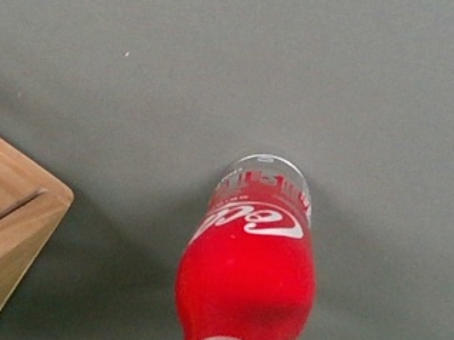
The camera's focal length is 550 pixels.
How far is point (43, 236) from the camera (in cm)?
28.4
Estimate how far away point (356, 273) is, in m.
0.316
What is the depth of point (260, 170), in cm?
27.4
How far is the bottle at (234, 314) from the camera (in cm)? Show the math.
True size: about 4.3 cm
Edge pixels: (178, 309), (305, 321)
Size in pixels = sqrt((305 - 178)^2 + (321 - 309)^2) = 128 px
Depth = focal length * true size / size in pixels = 550 * 4.3 / 128 = 18.5 cm
